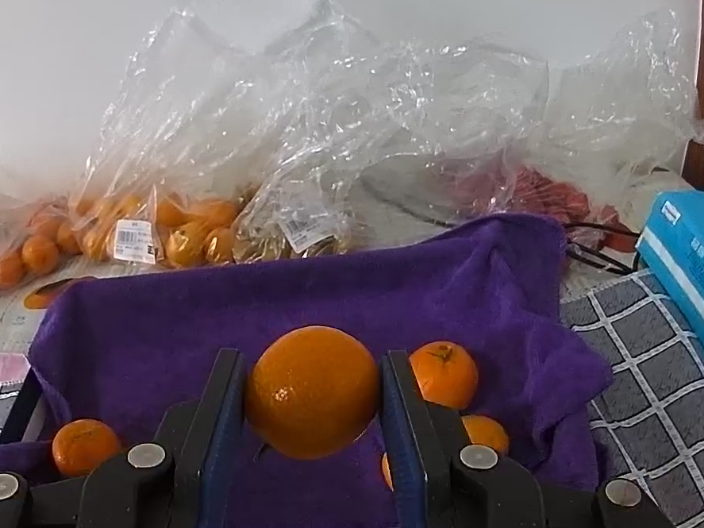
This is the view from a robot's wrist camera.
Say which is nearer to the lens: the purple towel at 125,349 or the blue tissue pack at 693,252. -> blue tissue pack
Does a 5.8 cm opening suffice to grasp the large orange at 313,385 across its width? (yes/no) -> yes
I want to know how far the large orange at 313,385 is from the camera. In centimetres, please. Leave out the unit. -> 10.5
